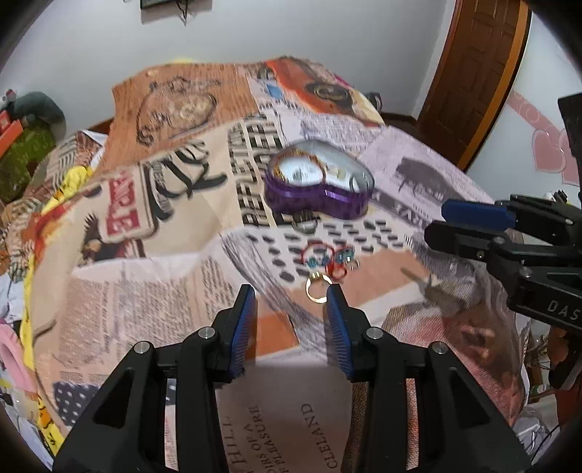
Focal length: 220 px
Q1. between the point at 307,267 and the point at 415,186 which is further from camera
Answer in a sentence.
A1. Between the point at 307,267 and the point at 415,186, the one lying at greater depth is the point at 415,186.

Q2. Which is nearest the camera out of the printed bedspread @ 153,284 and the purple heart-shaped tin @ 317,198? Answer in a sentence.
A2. Comparing the printed bedspread @ 153,284 with the purple heart-shaped tin @ 317,198, the nearer to the camera is the printed bedspread.

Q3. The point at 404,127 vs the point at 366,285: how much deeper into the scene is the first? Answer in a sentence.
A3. Relative to the camera, the point at 404,127 is deeper than the point at 366,285 by 63.4 in.

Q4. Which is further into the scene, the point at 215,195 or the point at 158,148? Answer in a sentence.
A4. Out of the point at 215,195 and the point at 158,148, the one further from the camera is the point at 158,148.

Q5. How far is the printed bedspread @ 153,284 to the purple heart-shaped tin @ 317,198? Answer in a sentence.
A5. Taking depth into account, the printed bedspread @ 153,284 and the purple heart-shaped tin @ 317,198 are 6.1 in apart.

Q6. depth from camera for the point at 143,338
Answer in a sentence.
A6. From the lens, the point at 143,338 is about 4.9 in away.

